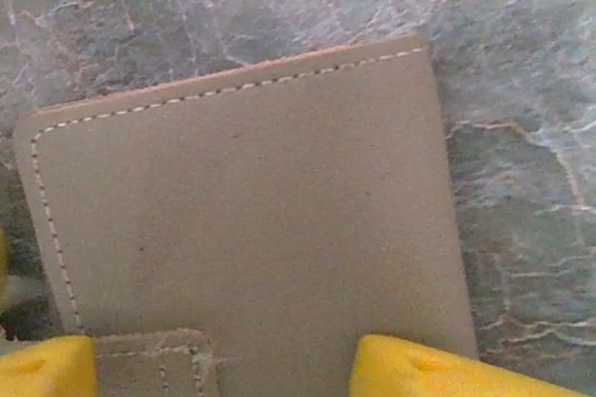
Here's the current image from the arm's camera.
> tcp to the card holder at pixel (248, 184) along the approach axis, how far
Looks like 12 mm.
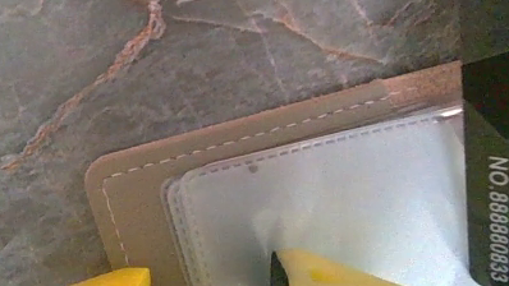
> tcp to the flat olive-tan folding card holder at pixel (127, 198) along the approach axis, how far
Looks like 8 mm.
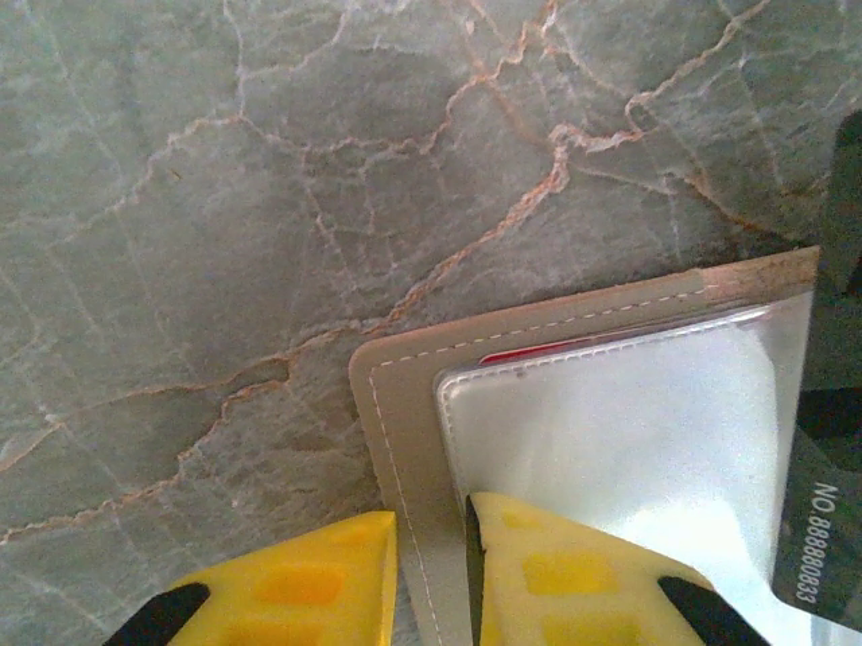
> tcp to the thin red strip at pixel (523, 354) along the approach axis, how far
Looks like 8 mm.
